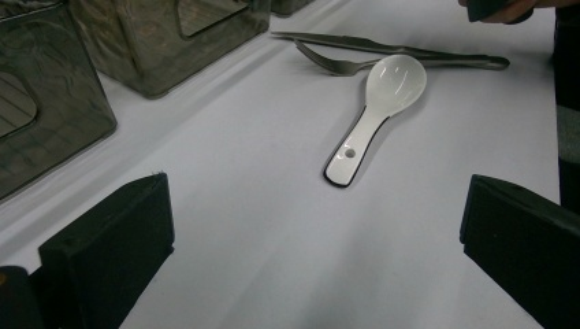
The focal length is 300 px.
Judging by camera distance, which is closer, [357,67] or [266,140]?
[266,140]

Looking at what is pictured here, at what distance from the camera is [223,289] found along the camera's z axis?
13.3cm

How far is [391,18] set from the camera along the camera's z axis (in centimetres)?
33.7

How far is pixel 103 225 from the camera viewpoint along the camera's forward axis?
61 millimetres

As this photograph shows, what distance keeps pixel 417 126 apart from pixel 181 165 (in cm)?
16.6

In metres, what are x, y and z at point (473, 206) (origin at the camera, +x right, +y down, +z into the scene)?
(0.048, 0.011, 0.078)

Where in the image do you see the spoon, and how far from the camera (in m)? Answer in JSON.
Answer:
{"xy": [376, 108], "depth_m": 0.207}

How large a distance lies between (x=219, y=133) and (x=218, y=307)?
4.26 inches

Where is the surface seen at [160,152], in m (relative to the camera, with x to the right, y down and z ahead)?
(-0.079, -0.007, 0.182)

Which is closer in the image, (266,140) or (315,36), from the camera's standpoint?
(266,140)

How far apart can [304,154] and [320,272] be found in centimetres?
7.6

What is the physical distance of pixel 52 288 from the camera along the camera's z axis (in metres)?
0.05

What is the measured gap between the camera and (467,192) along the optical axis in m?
0.18

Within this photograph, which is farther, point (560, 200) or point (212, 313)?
point (560, 200)

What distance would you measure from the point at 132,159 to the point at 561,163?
28.8cm

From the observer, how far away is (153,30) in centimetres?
18.4

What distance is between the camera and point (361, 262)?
0.15m

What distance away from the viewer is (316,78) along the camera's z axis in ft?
0.81
